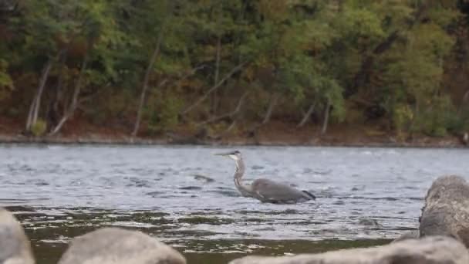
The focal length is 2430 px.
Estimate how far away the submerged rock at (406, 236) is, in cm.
2381.2
